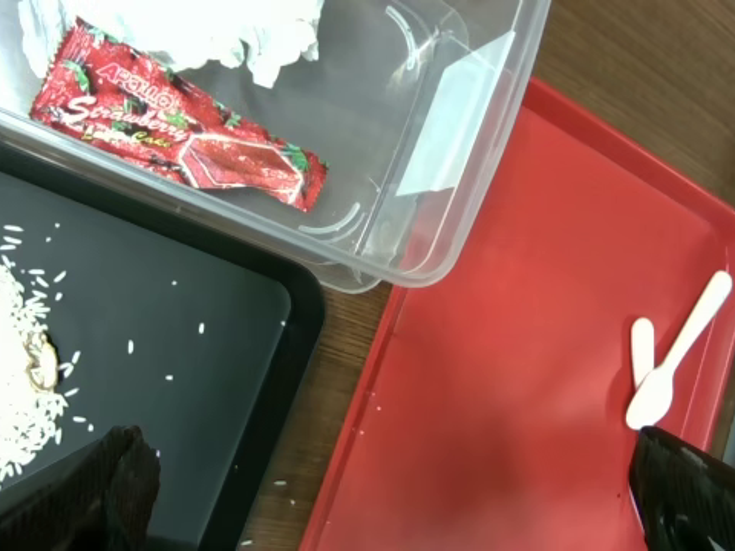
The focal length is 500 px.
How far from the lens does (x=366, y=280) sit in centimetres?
29.0

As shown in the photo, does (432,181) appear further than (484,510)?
No

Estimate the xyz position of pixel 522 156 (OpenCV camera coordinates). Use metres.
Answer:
(0.105, -0.080, 0.330)

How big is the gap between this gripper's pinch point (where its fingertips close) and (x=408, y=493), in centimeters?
23.5

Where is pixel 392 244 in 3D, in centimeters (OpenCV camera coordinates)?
(1.3, -1.6, 25.7)

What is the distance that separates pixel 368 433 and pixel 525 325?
0.129m

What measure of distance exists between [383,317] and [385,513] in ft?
0.394

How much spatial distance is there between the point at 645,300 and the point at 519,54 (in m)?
0.243

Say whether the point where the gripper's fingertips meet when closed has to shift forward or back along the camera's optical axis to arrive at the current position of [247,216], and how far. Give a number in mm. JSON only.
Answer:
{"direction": "forward", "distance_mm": 133}

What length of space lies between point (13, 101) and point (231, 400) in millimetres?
177

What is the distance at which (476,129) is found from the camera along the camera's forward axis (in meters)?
0.216

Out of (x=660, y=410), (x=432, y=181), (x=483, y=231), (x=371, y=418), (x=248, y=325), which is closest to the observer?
(x=432, y=181)

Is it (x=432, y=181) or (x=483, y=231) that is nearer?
(x=432, y=181)

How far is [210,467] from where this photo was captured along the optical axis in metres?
0.269

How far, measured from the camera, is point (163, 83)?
0.812 ft

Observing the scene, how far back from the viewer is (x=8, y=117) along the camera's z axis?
20.8cm

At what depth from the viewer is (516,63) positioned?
0.215 meters

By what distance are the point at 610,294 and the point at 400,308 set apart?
168mm

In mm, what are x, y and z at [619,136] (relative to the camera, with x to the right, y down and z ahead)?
(179, -98, 341)

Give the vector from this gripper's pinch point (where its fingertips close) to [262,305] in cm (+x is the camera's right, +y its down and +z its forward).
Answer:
(-6.1, -1.8, 18.2)

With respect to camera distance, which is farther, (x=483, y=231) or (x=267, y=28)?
(x=483, y=231)

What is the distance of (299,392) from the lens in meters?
0.266

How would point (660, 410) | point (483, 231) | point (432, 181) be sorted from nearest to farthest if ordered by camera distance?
point (432, 181) < point (483, 231) < point (660, 410)

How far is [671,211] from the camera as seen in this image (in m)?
0.377

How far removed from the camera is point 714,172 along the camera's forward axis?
398mm

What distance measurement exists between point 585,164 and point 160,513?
345 millimetres

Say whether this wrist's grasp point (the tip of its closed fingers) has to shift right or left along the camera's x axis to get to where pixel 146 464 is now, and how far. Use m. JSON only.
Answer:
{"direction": "left", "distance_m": 0.046}
